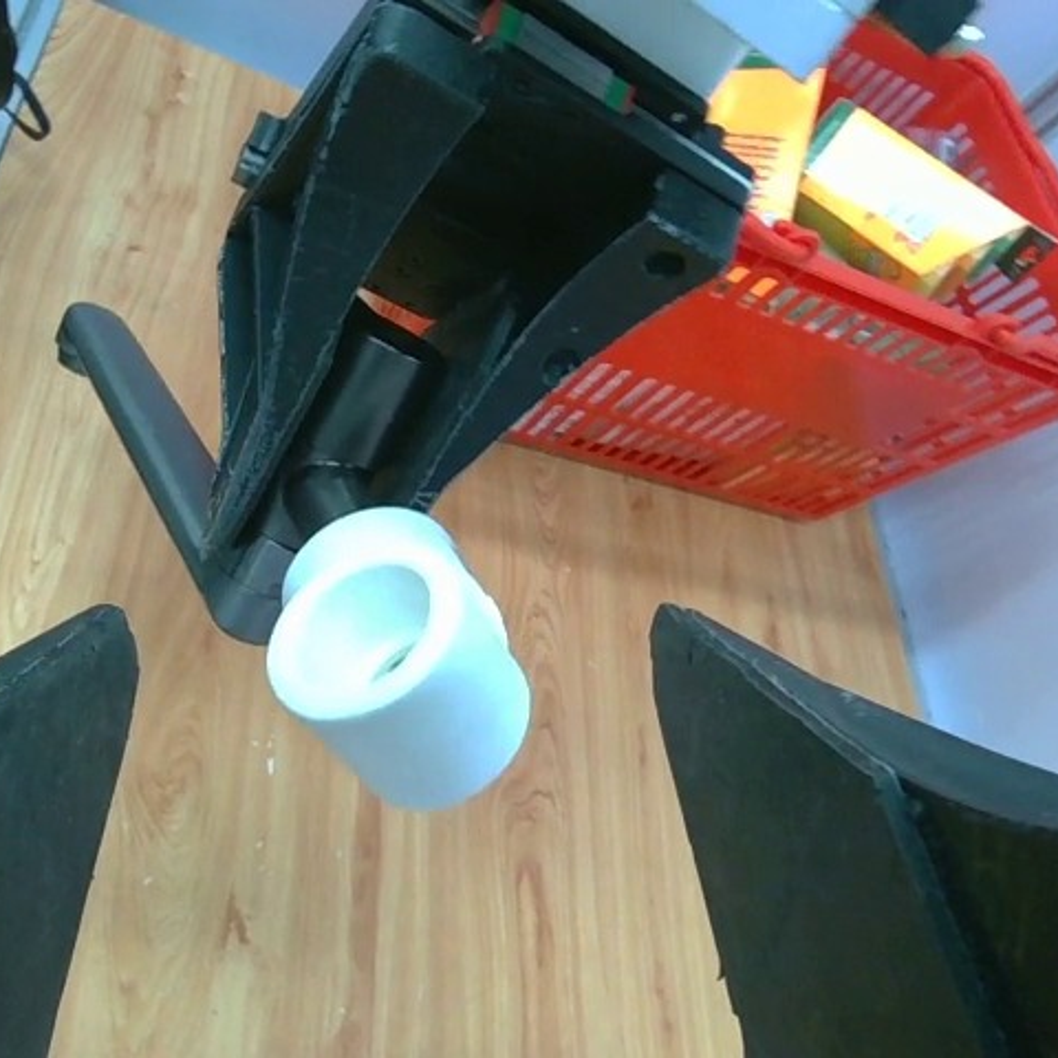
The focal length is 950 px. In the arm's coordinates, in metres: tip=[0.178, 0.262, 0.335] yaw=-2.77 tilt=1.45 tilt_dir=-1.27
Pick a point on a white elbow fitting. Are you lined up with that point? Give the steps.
White elbow fitting: at (395, 673)
Going straight down, the gripper lands at: (344, 656)
Error right in the image: about 0.004 m
Error up in the image: about -0.007 m
Image right, in the arm's axes = (cos(yaw), sin(yaw)) = (cos(-2.77), sin(-2.77)) = (-0.932, -0.363)
Image up, in the arm's axes = (-sin(yaw), cos(yaw)) = (0.363, -0.932)
Move = error right * image right + error up * image up = 0.004 * (-0.932, -0.363) + (-0.007) * (0.363, -0.932) = (-0.006, 0.005) m
New position = tip + move = (0.178, 0.262) + (-0.006, 0.005) = (0.172, 0.267) m
Length of the move = sqrt((-0.006)^2 + 0.005^2) = 0.008 m
Lined up (within 0.02 m)? 0.008 < 0.02, so yes
